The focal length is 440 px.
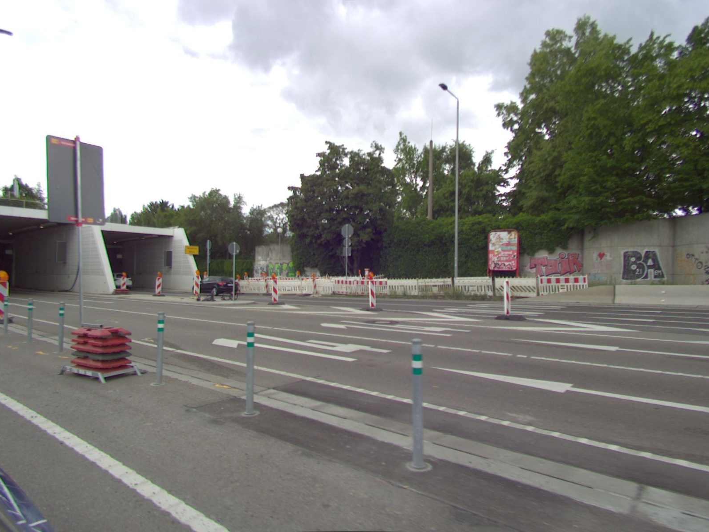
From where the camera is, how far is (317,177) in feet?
108

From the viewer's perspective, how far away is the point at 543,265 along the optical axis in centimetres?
2845

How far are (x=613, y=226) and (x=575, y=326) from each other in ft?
53.7

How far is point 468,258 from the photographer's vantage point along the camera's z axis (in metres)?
31.4

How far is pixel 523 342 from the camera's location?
916 centimetres

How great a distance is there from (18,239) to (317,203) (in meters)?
35.8

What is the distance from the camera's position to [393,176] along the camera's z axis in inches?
1448

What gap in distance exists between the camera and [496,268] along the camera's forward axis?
29.6 m

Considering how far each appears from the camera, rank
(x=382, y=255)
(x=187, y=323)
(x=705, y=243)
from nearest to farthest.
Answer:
(x=187, y=323) → (x=705, y=243) → (x=382, y=255)

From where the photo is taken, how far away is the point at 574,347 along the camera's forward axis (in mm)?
8299

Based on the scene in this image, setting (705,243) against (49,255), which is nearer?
(705,243)

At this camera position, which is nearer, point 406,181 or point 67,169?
point 67,169

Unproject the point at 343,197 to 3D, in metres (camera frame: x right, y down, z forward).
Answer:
(-0.78, -4.90, 32.58)

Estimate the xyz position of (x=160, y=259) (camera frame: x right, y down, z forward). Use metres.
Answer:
(-20.80, -0.73, 47.27)

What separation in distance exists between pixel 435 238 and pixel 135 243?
37.5m

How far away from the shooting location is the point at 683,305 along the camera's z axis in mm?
17274

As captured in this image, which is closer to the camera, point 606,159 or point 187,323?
point 187,323

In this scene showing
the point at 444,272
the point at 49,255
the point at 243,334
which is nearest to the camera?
the point at 243,334

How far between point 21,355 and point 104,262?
2531cm

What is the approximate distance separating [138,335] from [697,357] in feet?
37.6

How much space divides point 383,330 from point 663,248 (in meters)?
20.6

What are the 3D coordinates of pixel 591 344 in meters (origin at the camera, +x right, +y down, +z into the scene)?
(4.76, 1.53, 8.92)

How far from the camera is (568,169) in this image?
89.4 ft
